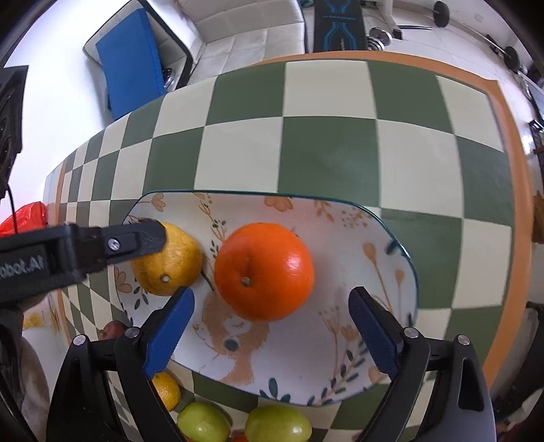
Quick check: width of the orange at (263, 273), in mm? 56 millimetres or so.
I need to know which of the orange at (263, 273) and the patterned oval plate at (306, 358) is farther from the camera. The patterned oval plate is the farther one.
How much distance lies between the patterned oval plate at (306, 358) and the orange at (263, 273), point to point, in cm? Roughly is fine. I get 9 centimetres.
